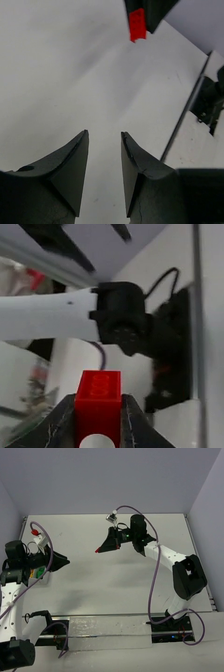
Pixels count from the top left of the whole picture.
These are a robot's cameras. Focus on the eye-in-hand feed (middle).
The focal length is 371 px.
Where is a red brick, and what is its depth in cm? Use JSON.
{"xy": [98, 399], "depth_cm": 12.8}
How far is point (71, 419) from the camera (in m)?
0.112
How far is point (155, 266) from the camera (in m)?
0.739
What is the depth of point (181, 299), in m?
0.609
